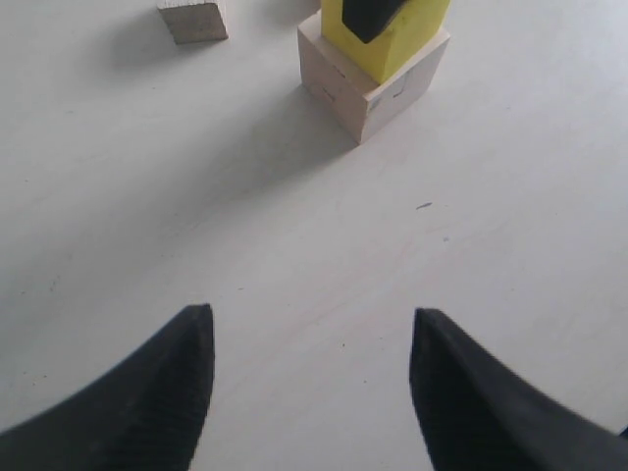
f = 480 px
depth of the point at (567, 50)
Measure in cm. 43.3 centimetres
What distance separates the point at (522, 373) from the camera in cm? 36.6 centimetres
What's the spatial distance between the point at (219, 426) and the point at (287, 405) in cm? 5.3 centimetres
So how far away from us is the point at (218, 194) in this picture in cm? 40.8 centimetres
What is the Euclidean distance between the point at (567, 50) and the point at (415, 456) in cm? 36.4 centimetres
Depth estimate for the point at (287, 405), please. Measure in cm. 36.4 centimetres
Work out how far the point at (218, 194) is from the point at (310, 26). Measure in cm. 15.3 centimetres
